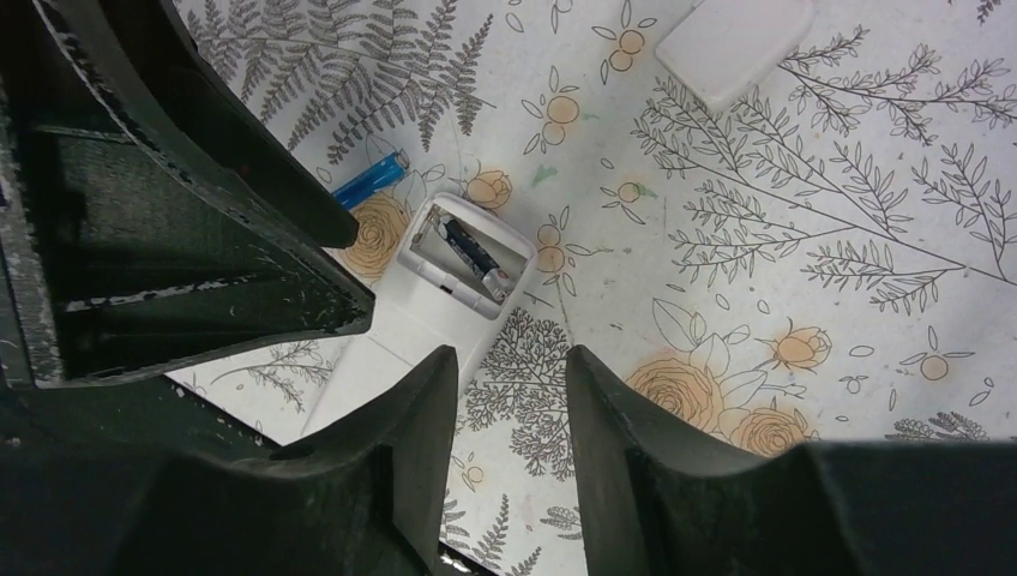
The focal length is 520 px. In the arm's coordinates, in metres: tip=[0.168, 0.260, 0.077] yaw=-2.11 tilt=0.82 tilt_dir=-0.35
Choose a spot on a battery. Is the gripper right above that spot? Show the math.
Battery: pixel (488, 273)
Going straight down, the gripper lands at: (548, 324)
Error right in the image ≈ -0.019 m
Error up in the image ≈ 0.022 m
Image right, in the arm's axes = (cos(yaw), sin(yaw)) = (cos(-2.11), sin(-2.11)) = (-0.513, -0.858)
Image up, in the arm's axes = (-sin(yaw), cos(yaw)) = (0.858, -0.513)
Move = error right × image right + error up × image up = -0.019 × (-0.513, -0.858) + 0.022 × (0.858, -0.513) = (0.029, 0.005) m
Target = tip + move = (0.168, 0.260) + (0.029, 0.005) = (0.197, 0.265) m
Distance to move = √(0.029² + 0.005²) = 0.029 m
Lined up (within 0.02 m)? 0.029 ≥ 0.02, so no
